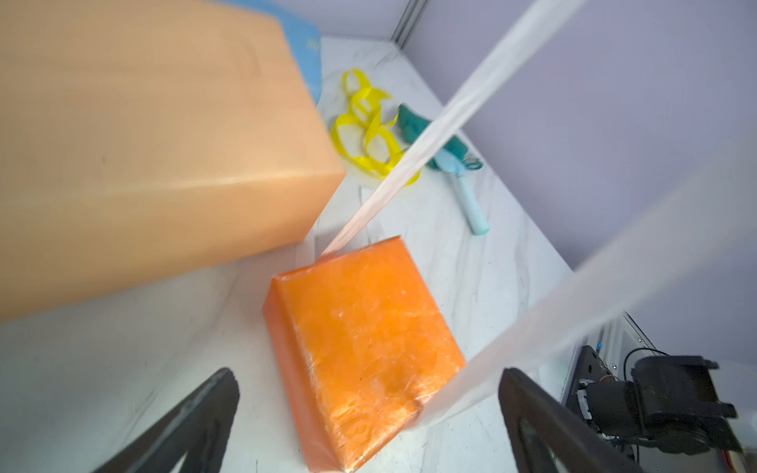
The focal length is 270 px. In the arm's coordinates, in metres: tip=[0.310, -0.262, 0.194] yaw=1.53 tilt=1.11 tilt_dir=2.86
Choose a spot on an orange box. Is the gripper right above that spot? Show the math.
Orange box: at (369, 353)
Spot straight below the gripper: (281, 405)
Error right in the image ≈ 0.046 m
Error up in the image ≈ 0.030 m
Image right, in the arm's axes = (cos(yaw), sin(yaw)) = (cos(1.53), sin(1.53)) = (0.041, 0.999)
Image up, in the arm's axes = (-sin(yaw), cos(yaw)) = (-0.999, 0.041)
Move = error right × image right + error up × image up = 0.046 × (0.041, 0.999) + 0.030 × (-0.999, 0.041) = (-0.028, 0.047) m
Target = tip + move = (0.310, -0.262) + (-0.028, 0.047) = (0.282, -0.215) m
Length of the move = √((-0.028)² + 0.047²) = 0.055 m
Lined up (within 0.02 m)? 0.055 ≥ 0.02, so no
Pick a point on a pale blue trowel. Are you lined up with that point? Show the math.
Pale blue trowel: at (448, 163)
Spot straight below the gripper: (281, 405)
Error right in the image ≈ 0.226 m
Error up in the image ≈ 0.356 m
Image right, in the arm's axes = (cos(yaw), sin(yaw)) = (cos(1.53), sin(1.53)) = (0.041, 0.999)
Image up, in the arm's axes = (-sin(yaw), cos(yaw)) = (-0.999, 0.041)
Move = error right × image right + error up × image up = 0.226 × (0.041, 0.999) + 0.356 × (-0.999, 0.041) = (-0.346, 0.240) m
Target = tip + move = (0.310, -0.262) + (-0.346, 0.240) = (-0.036, -0.022) m
Length of the move = √((-0.346)² + 0.240²) = 0.421 m
Lined up (within 0.02 m)? 0.421 ≥ 0.02, so no
